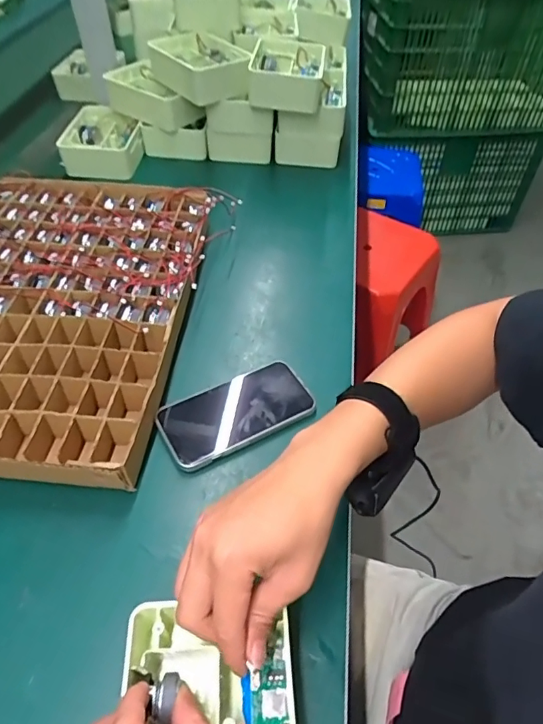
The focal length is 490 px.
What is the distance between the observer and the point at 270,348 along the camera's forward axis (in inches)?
21.71

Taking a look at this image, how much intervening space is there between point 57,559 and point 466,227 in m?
1.957

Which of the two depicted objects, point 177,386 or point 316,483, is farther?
point 177,386

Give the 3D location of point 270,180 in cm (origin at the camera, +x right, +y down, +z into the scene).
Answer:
(-0.2, -28.9, 78.6)

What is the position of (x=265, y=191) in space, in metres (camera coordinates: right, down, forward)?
(-0.009, -0.260, 0.755)

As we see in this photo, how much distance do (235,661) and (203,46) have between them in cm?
82.3

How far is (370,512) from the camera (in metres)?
0.384

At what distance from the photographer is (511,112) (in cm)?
160.8

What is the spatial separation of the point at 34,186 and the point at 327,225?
401 millimetres

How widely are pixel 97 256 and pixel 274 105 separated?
35.4 cm

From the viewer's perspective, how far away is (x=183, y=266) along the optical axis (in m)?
0.565

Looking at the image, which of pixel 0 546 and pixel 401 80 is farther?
pixel 401 80

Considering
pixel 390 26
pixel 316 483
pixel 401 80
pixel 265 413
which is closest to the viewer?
pixel 316 483

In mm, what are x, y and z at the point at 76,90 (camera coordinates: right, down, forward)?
(-374, -519, 955)

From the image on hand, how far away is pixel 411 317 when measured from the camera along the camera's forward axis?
1.407m

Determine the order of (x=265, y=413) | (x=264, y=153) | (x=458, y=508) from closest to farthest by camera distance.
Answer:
1. (x=265, y=413)
2. (x=264, y=153)
3. (x=458, y=508)

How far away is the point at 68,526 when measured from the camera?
1.352 ft

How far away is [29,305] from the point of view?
53.5cm

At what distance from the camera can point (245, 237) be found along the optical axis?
0.661 meters

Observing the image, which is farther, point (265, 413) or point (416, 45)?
point (416, 45)

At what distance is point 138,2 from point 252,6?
8.00 inches

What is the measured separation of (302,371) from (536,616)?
12.29 inches

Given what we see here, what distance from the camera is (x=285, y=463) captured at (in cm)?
33.7
